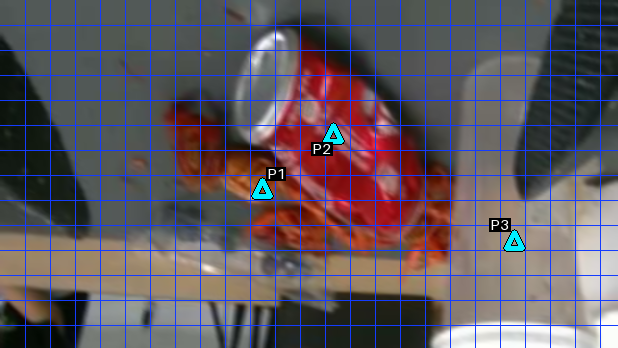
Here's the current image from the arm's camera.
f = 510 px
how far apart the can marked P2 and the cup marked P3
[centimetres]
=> 11.3 centimeters
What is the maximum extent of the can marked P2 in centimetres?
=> 14.3 centimeters
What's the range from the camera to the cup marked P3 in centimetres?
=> 26.2 centimeters
